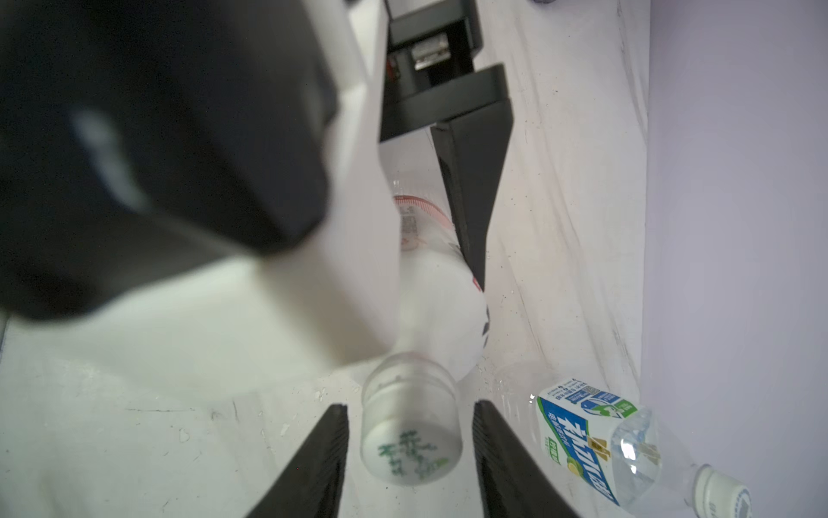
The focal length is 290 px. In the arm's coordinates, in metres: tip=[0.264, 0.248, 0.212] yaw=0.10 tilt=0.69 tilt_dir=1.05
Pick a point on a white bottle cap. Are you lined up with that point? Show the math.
White bottle cap: at (410, 443)
Going straight down, the gripper lands at: (411, 418)
Offset right in the image ~ -0.007 m
Offset up in the image ~ 0.000 m
Image right, in the arm's axes = (cos(yaw), sin(yaw)) = (cos(0.10), sin(0.10)) = (0.995, 0.100)
Image up, in the arm's axes = (-sin(yaw), cos(yaw)) = (-0.100, 0.995)
Move = offset right * image right + offset up * image up = -0.007 * (0.995, 0.100) + 0.000 * (-0.100, 0.995) = (-0.007, -0.001) m
New position = tip + move = (0.264, 0.248) + (-0.007, -0.001) = (0.257, 0.247) m
Length of the move = sqrt((-0.007)**2 + (-0.001)**2) = 0.007 m
Lined up (within 0.02 m)? 0.007 < 0.02, so yes
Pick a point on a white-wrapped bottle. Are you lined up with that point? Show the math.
White-wrapped bottle: at (438, 288)
Going straight down, the gripper lands at: (411, 418)
Offset right in the image ~ 0.015 m
Offset up in the image ~ 0.040 m
Image right, in the arm's axes = (cos(yaw), sin(yaw)) = (cos(0.10), sin(0.10)) = (0.995, 0.100)
Image up, in the arm's axes = (-sin(yaw), cos(yaw)) = (-0.100, 0.995)
Move = offset right * image right + offset up * image up = 0.015 * (0.995, 0.100) + 0.040 * (-0.100, 0.995) = (0.011, 0.041) m
New position = tip + move = (0.264, 0.248) + (0.011, 0.041) = (0.275, 0.289) m
Length of the move = sqrt(0.011**2 + 0.041**2) = 0.042 m
Lined up (within 0.02 m)? 0.042 >= 0.02, so no
